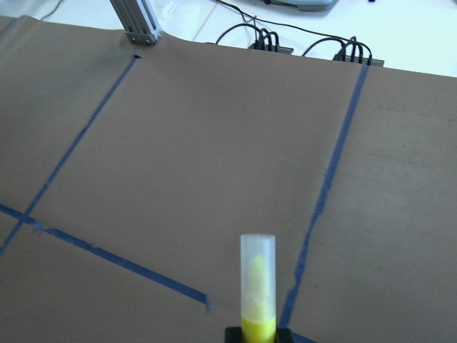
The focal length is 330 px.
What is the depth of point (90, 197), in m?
0.52
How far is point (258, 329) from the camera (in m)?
0.14
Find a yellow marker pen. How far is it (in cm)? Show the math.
Position in the image: (260, 254)
Edges: (241, 288), (275, 288)
Size in the image = 275 − 241 = 34 px
True size ≈ 1.5 cm
Distance = focal length × true size / size in the image = 330 × 1.5 / 34 = 14.6 cm
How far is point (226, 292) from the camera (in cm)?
39.1
